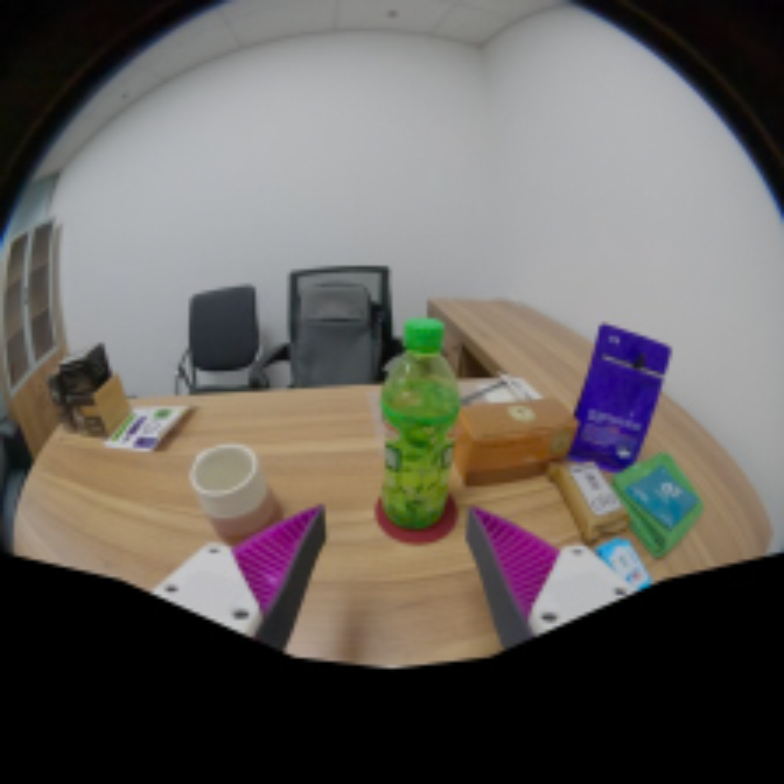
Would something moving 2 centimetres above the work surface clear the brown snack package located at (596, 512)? No.
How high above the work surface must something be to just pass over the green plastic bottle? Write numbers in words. Twenty centimetres.
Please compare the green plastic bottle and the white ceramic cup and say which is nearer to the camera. The green plastic bottle.
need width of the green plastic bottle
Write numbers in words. Five centimetres.
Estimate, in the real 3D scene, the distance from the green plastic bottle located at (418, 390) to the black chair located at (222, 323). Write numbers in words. One hundred thirty-two centimetres.
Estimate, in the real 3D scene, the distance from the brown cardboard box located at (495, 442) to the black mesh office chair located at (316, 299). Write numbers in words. Ninety-one centimetres.
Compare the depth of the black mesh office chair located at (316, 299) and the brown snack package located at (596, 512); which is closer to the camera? The brown snack package.
